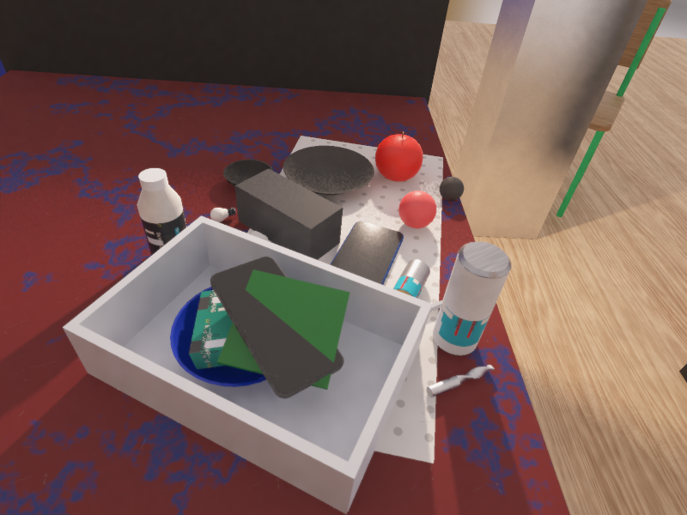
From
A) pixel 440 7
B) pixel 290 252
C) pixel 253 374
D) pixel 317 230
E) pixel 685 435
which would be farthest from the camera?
pixel 685 435

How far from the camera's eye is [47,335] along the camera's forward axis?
50.1 cm

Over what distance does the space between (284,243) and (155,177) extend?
18.6 centimetres

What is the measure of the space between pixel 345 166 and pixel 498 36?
1.169 m

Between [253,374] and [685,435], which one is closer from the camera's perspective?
[253,374]

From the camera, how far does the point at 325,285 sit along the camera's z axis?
51.7cm

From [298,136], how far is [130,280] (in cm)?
50.7

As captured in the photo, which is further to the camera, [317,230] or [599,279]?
[599,279]

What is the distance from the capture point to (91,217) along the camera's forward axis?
2.154 ft

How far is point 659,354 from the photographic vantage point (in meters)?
1.540

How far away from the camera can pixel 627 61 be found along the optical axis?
1967mm

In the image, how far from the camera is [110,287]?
56.0cm

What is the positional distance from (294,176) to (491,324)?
39.5 cm

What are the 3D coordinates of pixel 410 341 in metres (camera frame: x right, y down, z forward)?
(0.065, 0.081, 0.436)

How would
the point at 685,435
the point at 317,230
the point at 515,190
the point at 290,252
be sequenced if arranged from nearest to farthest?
the point at 290,252 < the point at 317,230 < the point at 685,435 < the point at 515,190

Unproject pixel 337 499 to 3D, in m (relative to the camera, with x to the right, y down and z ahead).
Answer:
(-0.005, 0.202, 0.376)

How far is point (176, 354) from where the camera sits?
1.478 feet

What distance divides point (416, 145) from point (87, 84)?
75.5 cm

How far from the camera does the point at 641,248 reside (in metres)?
1.971

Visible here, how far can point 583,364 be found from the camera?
1.485m

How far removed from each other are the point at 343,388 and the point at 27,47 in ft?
3.454

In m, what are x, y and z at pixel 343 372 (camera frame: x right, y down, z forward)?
(0.000, 0.125, 0.488)

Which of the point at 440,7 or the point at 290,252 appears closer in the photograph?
the point at 290,252
